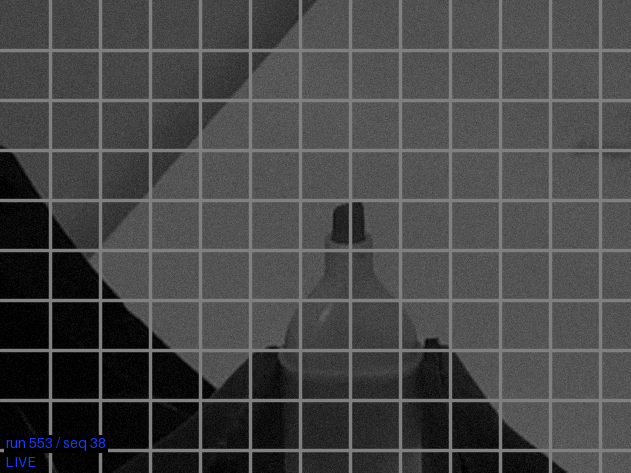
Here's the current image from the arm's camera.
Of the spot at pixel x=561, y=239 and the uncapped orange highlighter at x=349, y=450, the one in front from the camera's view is the uncapped orange highlighter at x=349, y=450.
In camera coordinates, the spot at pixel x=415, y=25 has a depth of 57.0 centimeters.
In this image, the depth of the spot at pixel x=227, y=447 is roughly 10.0 centimeters.
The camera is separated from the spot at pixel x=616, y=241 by 43.2 centimeters.
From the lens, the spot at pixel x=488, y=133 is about 50.2 centimeters away.
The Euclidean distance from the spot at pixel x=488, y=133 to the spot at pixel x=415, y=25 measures 10.9 centimeters.
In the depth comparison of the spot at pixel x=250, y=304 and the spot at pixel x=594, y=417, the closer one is the spot at pixel x=594, y=417.
